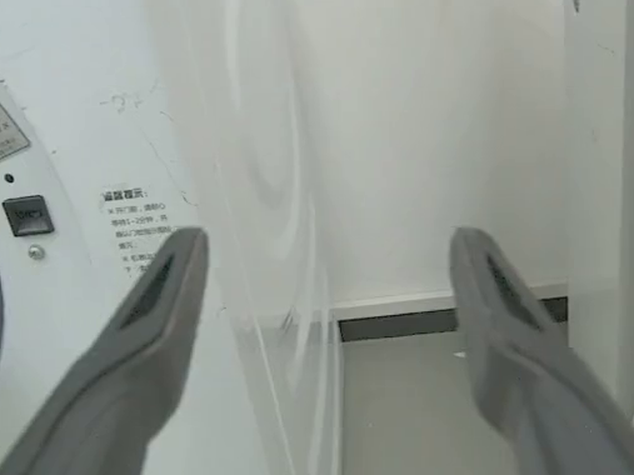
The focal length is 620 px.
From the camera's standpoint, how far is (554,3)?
0.735m

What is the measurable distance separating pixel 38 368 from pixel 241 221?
0.507 feet

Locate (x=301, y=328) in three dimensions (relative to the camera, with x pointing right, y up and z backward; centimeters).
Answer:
(-1.4, -8.6, -58.9)

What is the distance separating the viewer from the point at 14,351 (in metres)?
0.379

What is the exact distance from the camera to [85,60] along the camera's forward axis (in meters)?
0.272

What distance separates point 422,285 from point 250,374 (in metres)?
0.595

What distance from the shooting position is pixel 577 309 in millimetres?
696

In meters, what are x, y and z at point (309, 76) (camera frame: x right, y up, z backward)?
(-0.009, 0.211, -0.798)

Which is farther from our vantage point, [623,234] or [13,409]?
[623,234]

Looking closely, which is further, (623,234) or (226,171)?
(623,234)

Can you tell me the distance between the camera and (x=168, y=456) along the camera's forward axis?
38.0 cm

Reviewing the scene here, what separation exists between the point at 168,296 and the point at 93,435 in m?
0.026

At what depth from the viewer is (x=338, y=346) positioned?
88.3 centimetres

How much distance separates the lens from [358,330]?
97.4 cm

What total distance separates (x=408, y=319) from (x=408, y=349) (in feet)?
0.153

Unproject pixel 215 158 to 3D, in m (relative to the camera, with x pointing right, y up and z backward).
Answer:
(-0.057, 0.045, -0.346)

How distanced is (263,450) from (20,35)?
0.867ft

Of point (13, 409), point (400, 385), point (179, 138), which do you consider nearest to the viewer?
point (179, 138)

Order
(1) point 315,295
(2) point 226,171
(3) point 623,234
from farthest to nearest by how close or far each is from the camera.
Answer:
(1) point 315,295 > (3) point 623,234 > (2) point 226,171

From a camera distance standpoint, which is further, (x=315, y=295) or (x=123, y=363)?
(x=315, y=295)

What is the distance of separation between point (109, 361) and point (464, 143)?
78.4 cm

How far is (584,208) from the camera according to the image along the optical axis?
60.6 cm

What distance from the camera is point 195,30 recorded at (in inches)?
13.13
